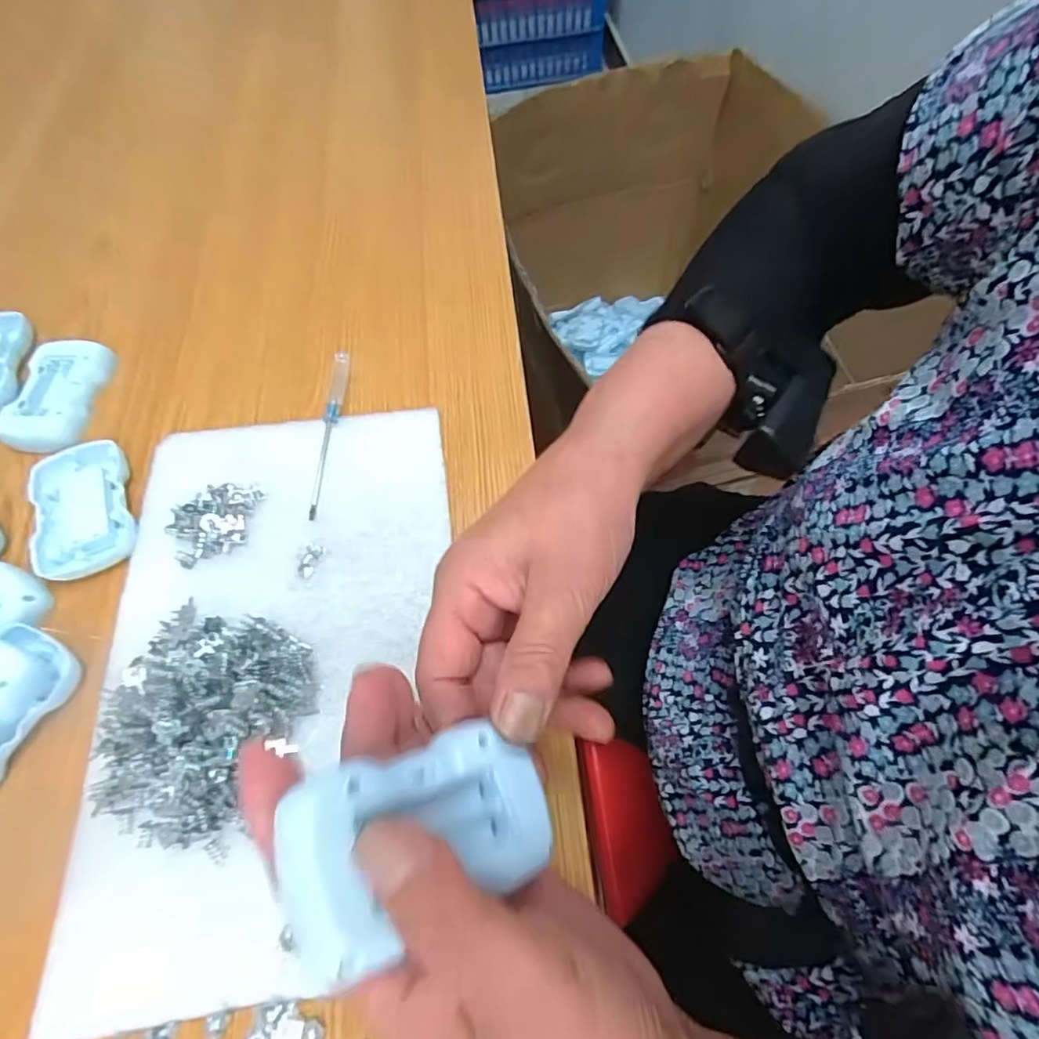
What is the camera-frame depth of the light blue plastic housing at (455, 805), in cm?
18.3
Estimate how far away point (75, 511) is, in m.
0.352
